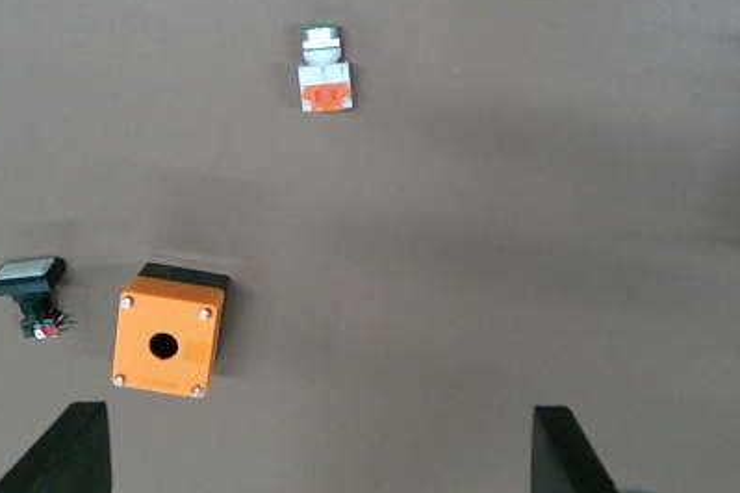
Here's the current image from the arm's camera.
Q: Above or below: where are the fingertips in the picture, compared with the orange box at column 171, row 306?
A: below
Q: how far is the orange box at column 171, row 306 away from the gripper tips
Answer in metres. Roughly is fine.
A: 0.39 metres
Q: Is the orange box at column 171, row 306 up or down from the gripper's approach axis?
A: down
